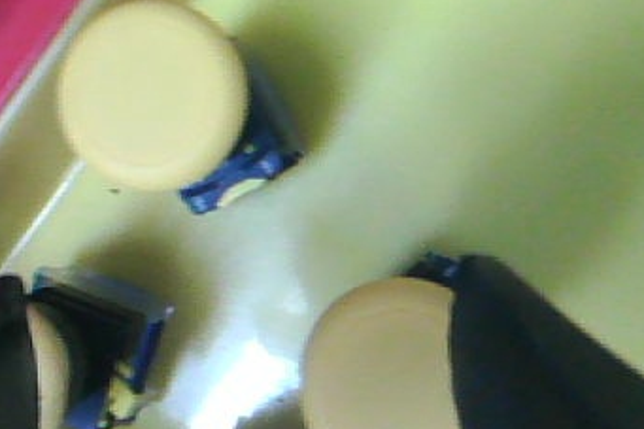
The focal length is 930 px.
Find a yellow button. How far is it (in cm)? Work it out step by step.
Position in the image: (152, 85)
Opposite edges: (62, 66), (242, 126)
Span in pixels = √((242 − 62)² + (126 − 66)²) = 190 px
True span ≈ 3.9 cm
Depth = focal length × true span / span in pixels = 930 × 3.9 / 190 = 19.1 cm
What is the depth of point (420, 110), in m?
0.245
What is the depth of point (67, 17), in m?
0.240
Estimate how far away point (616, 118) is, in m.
0.233
